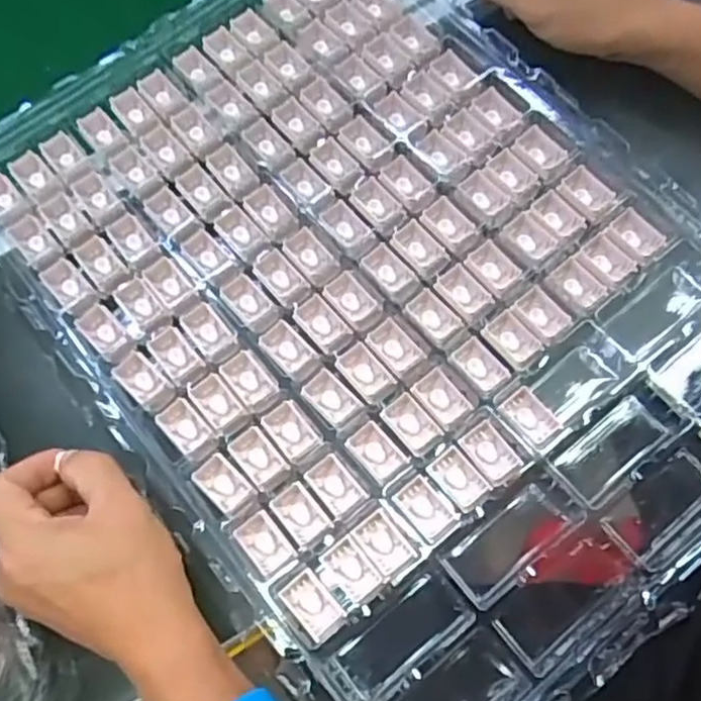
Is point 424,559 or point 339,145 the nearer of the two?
point 424,559

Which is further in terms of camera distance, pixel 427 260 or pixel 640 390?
pixel 427 260

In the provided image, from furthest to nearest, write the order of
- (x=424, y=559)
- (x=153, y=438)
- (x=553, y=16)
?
(x=553, y=16) → (x=153, y=438) → (x=424, y=559)

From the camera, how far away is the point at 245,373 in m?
0.420

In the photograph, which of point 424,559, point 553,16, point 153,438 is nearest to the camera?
point 424,559

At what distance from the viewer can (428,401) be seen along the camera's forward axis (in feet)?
1.302

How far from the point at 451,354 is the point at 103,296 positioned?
0.222 metres

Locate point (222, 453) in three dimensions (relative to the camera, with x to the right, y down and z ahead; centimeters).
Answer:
(-7.2, 6.1, 39.8)

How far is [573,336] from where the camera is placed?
1.292 feet

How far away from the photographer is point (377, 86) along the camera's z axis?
482mm

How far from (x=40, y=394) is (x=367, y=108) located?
11.18 inches

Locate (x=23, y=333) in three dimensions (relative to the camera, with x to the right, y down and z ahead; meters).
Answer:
(-0.205, -0.008, 0.456)

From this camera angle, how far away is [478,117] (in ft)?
1.514

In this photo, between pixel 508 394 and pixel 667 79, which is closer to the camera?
pixel 508 394

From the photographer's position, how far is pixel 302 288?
1.419ft

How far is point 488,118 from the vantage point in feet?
1.536

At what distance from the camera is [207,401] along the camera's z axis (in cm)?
41.8

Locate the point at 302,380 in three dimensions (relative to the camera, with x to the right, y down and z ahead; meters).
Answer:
(-0.027, 0.020, 0.412)

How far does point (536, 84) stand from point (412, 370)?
215mm

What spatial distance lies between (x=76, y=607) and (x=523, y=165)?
1.191 ft

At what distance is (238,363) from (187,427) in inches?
1.93

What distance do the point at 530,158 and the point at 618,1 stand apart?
104mm

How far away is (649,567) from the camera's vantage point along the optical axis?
34.8 cm
